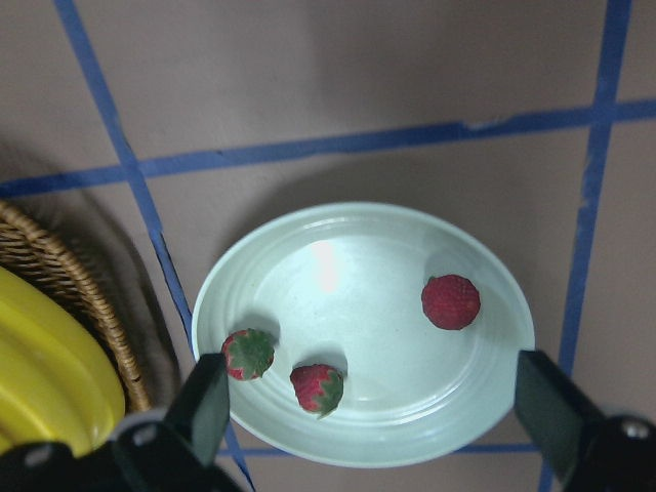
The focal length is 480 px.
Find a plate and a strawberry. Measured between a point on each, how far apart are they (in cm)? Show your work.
Plate: at (331, 277), depth ~ 27.4 cm
Strawberry: at (449, 297), depth ~ 25.0 cm
Gap across the image ~ 6.2 cm
Depth gap = 27.4 - 25.0 = 2.4 cm
Total distance = sqrt(gap across the image**2 + depth gap**2) = sqrt(6.2**2 + 2.4**2) = 6.6 cm
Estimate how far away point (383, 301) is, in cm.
28.1
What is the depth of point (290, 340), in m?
0.301
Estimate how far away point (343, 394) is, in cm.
32.1
